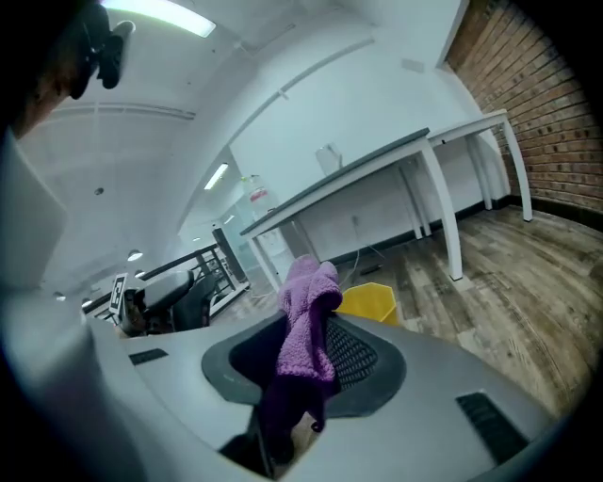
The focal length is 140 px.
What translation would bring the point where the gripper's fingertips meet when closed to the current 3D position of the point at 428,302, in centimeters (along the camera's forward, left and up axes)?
(42.8, -60.2, -23.7)

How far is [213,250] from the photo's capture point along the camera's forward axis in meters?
2.295

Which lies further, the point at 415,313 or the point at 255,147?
the point at 255,147

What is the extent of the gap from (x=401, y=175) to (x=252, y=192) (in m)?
1.437

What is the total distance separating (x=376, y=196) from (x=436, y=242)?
65.9cm

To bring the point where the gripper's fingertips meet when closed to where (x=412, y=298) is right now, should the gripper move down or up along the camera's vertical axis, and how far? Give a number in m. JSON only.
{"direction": "down", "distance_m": 0.242}

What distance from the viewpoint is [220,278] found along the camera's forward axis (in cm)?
238.6

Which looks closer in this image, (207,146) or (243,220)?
(207,146)

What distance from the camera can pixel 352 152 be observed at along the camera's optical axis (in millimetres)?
1143

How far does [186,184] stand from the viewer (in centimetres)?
230.3

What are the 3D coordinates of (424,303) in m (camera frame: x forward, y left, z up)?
(0.543, -0.578, -0.296)

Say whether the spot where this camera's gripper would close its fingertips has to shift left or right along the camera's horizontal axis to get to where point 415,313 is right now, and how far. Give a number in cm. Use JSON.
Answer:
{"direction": "right", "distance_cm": 52.2}

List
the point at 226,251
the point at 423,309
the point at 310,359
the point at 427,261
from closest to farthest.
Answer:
the point at 310,359 → the point at 423,309 → the point at 427,261 → the point at 226,251

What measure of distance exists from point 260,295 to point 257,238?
1.215 metres

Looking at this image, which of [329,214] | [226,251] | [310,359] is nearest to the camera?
[310,359]

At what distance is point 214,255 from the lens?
7.535 feet

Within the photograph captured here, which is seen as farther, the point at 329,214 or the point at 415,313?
the point at 329,214

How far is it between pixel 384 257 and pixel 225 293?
2600mm

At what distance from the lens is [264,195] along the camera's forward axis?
1424 millimetres

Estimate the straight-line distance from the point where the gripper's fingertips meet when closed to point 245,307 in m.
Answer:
1.958

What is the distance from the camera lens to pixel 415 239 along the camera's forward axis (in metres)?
1.147

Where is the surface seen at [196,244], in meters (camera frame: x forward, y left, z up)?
(3.566, 3.180, -0.040)

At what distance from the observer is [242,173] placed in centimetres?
170.3

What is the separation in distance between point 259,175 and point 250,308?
165.4cm

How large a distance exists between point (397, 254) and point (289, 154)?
4.763 feet

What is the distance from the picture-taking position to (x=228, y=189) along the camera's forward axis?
127.44 inches

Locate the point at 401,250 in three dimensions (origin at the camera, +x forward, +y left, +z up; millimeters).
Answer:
(1123, -853, -70)
